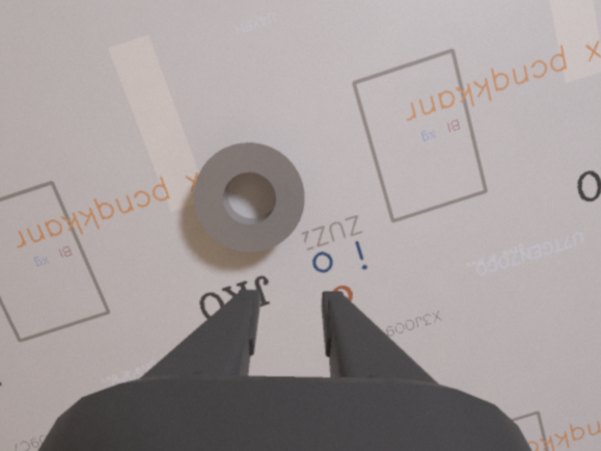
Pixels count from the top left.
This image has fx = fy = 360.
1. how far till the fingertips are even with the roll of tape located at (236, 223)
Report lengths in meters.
0.095
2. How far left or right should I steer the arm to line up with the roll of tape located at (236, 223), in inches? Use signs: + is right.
-1.4
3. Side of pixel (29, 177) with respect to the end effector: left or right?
left
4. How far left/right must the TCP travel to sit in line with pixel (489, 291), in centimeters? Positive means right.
+13.7
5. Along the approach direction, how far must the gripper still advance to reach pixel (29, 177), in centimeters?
11.6
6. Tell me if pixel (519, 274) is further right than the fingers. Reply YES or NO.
YES
